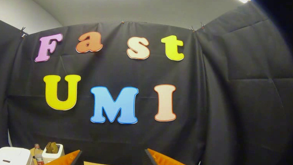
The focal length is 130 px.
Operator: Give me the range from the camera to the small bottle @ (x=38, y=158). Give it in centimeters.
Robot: 36.8 cm
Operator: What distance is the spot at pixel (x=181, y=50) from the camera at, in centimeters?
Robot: 108.4 cm
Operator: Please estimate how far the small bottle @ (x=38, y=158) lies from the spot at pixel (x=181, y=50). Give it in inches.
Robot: 56.5 in
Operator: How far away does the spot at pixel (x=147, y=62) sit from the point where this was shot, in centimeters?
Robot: 97.8 cm
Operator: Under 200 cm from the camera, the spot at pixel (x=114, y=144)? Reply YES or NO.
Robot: YES
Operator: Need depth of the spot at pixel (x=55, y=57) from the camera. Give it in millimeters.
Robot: 809 mm
